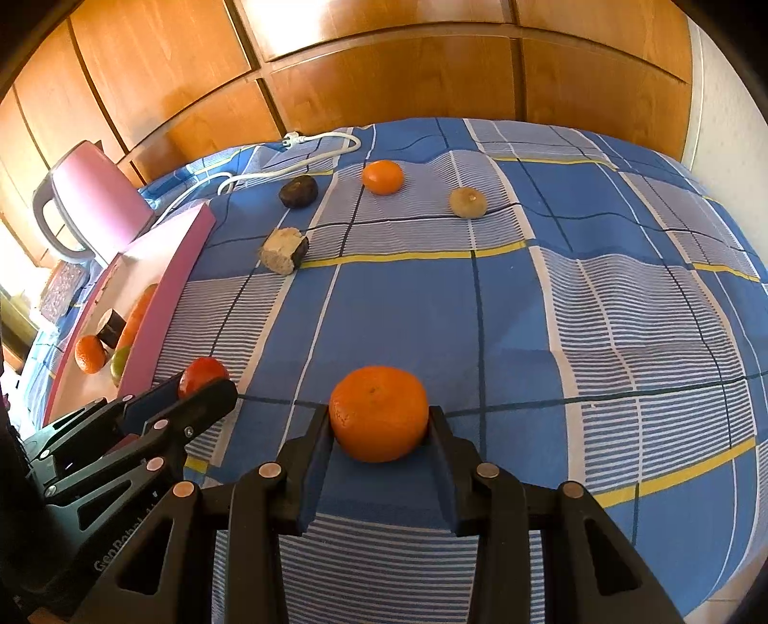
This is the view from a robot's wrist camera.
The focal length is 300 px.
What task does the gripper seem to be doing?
Picking up a mandarin
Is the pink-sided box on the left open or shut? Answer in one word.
Open
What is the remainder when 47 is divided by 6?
The remainder is 5
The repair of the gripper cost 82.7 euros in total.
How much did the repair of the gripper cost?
The repair cost 82.7 euros.
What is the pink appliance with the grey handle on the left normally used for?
It is normally used for boiling water.
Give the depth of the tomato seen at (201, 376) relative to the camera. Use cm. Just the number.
12.8
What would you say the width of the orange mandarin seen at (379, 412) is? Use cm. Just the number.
3.7
